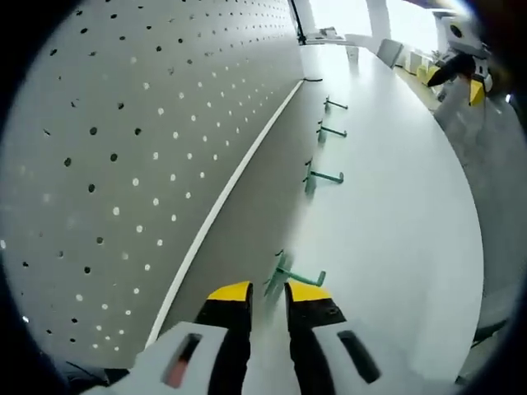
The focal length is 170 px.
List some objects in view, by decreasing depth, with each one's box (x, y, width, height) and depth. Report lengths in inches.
1. green pegboard hook: [316, 120, 31, 22], 9.5 in
2. green pegboard hook: [302, 160, 42, 34], 7.6 in
3. green pegboard hook: [264, 249, 62, 46], 5.8 in

